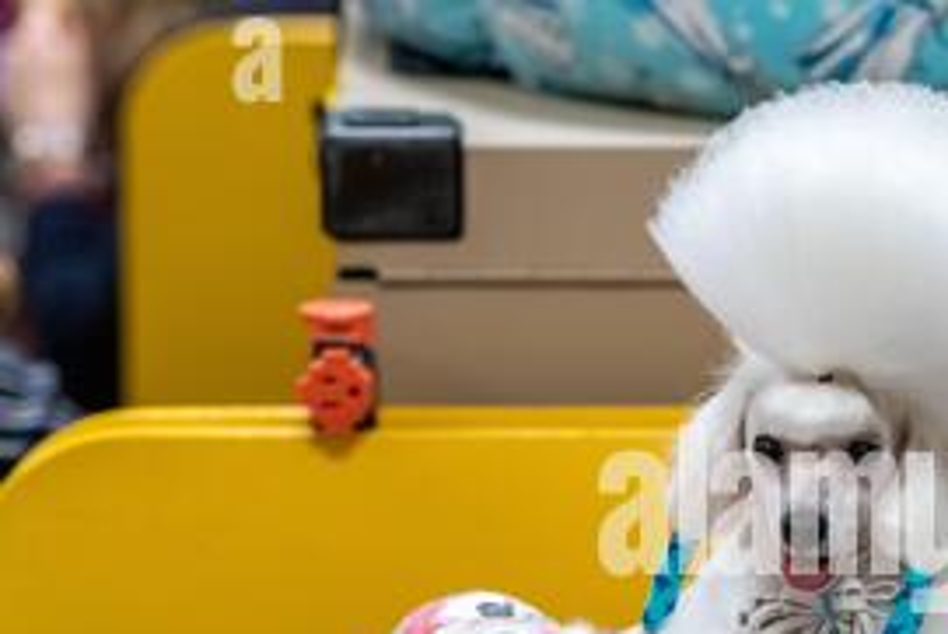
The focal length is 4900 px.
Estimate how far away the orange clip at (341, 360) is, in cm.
235.5
